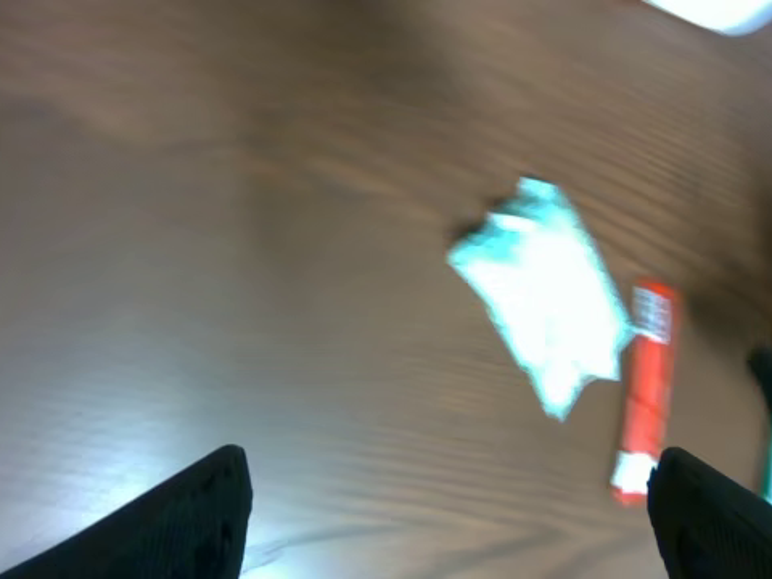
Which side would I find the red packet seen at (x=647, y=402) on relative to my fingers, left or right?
Right
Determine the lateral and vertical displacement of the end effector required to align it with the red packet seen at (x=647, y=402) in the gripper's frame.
Right by 15 cm, down by 17 cm
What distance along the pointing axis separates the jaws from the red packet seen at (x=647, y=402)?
24 cm
